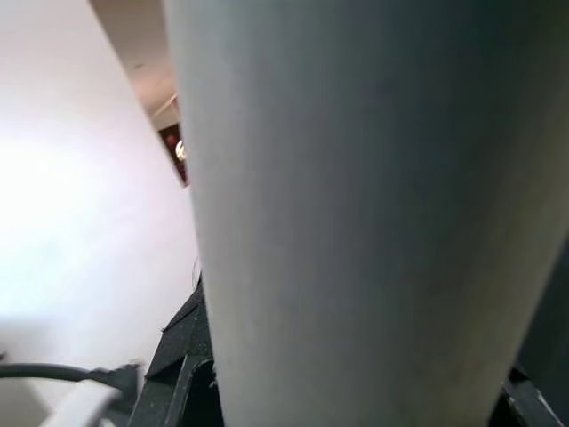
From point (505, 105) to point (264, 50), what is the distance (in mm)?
27

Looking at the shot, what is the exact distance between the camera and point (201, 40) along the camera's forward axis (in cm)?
4.4

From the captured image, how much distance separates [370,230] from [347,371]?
0.023 metres

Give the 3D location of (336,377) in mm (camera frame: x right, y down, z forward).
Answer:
(8, 25, 53)

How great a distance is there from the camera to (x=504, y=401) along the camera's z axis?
0.062 m

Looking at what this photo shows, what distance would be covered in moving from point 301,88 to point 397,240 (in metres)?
0.021

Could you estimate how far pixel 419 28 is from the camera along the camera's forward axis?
0.119 feet

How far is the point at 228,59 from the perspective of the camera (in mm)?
43

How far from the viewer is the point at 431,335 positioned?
1.95 inches

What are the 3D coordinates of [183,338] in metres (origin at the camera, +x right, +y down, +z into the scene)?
(-0.019, 0.024, 0.067)

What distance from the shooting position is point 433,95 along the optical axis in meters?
0.038

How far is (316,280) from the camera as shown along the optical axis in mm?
48

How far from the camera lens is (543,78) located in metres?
0.038

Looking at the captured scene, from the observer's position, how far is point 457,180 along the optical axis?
1.60 inches

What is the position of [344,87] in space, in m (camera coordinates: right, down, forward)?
(0.006, -0.013, 0.039)
